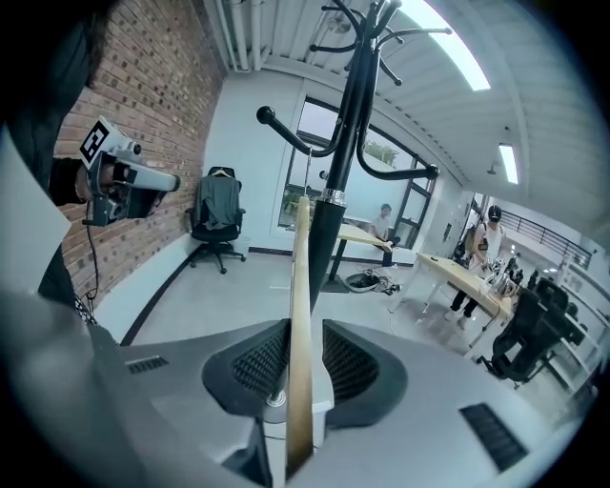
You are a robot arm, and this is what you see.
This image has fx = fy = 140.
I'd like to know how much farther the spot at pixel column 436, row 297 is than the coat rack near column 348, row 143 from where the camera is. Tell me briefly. That's about 178.3 centimeters.
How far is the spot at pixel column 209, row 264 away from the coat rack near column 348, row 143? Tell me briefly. roughly 187.3 centimeters
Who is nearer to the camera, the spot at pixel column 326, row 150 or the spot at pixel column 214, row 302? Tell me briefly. The spot at pixel column 326, row 150 sits closer.
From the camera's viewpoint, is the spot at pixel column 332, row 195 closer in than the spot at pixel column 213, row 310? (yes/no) yes
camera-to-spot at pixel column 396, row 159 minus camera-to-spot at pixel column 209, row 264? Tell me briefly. 83.3 centimeters farther.
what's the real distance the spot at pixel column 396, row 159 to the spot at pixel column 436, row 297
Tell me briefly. Straight line: 276.5 centimeters.
